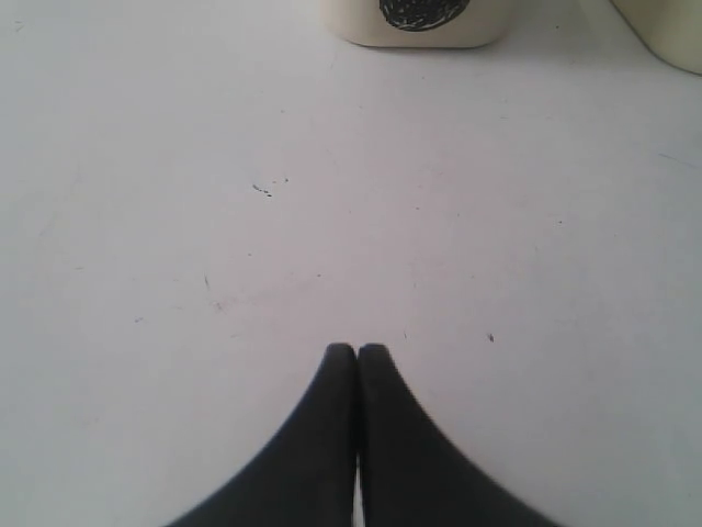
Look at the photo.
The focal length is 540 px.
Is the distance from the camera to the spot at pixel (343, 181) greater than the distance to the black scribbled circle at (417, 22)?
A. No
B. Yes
A.
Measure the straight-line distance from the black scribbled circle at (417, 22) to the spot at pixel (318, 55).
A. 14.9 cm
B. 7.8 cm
B.
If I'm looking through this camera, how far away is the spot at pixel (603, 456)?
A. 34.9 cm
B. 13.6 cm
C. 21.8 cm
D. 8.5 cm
C.
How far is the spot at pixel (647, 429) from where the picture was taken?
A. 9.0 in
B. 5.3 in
A.
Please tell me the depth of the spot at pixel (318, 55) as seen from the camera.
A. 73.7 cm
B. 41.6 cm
B.
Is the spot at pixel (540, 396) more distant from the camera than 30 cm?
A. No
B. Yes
A.
